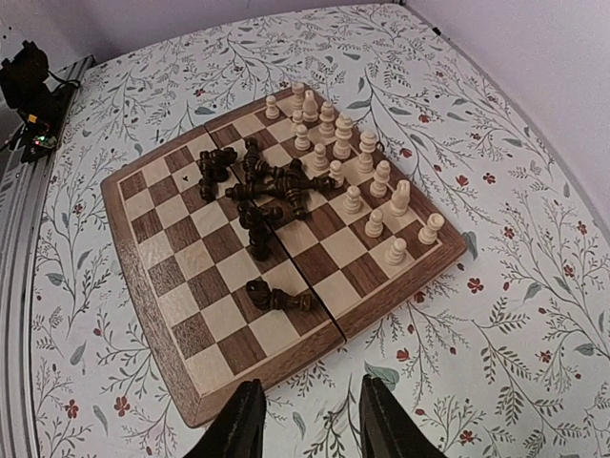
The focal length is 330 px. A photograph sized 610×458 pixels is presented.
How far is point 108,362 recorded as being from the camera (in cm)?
25.2

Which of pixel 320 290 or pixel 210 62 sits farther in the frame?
pixel 210 62

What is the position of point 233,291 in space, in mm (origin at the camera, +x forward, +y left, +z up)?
(261, 60, -53)

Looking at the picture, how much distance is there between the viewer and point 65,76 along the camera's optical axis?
0.52 meters

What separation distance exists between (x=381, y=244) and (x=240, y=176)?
153 millimetres

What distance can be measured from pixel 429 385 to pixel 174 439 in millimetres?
221

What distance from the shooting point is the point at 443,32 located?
0.55 metres

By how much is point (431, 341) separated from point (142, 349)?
261mm

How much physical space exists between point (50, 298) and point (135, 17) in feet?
1.91

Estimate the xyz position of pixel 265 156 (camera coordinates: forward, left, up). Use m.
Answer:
(0.333, 0.043, 0.074)

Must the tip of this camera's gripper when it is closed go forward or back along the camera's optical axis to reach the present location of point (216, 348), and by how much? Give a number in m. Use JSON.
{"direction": "forward", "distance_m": 0.145}

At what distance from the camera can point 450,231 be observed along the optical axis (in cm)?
28.4

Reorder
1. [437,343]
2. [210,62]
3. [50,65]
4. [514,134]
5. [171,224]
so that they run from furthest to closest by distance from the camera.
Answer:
1. [50,65]
2. [210,62]
3. [514,134]
4. [171,224]
5. [437,343]

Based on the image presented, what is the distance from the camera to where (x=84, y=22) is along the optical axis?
48.2 cm

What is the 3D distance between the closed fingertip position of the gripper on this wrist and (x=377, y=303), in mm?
169

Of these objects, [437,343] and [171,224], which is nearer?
[437,343]

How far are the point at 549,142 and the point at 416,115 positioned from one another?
0.714ft

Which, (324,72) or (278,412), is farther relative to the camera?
(324,72)

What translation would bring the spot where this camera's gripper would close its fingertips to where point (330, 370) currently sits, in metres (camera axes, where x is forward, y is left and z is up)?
(0.158, -0.018, -0.066)

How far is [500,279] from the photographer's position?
0.930 ft

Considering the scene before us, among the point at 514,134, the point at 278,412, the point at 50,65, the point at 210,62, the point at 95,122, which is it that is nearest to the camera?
the point at 278,412

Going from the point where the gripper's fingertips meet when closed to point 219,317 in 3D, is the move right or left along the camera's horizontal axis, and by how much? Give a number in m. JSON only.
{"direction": "left", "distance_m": 0.072}

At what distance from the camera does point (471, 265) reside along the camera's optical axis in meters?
0.29

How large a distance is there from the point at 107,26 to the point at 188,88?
13.11 inches

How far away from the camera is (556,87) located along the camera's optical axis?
349 millimetres

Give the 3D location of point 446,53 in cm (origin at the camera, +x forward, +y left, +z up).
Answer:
(48.8, -25.0, 30.8)

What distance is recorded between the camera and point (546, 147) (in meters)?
0.38
